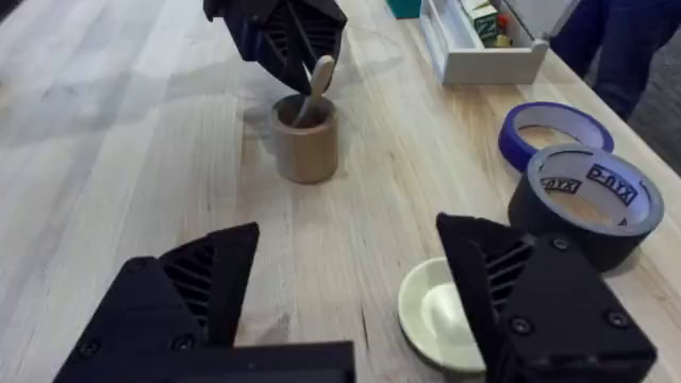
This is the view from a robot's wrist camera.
farther target (the spot at pixel (377, 346), the spot at pixel (304, 106)): the spot at pixel (304, 106)
the spot at pixel (662, 255) depth: 30 cm
the spot at pixel (53, 76)/the spot at pixel (472, 260) farther from lens: the spot at pixel (53, 76)
spatial distance the spot at pixel (126, 78) to the spot at pixel (428, 336): 45 cm
depth of the spot at pixel (126, 78): 47 cm
the spot at pixel (53, 76) to the spot at pixel (662, 255) straight line: 65 cm
the spot at pixel (428, 336) z distance from camera: 25 cm
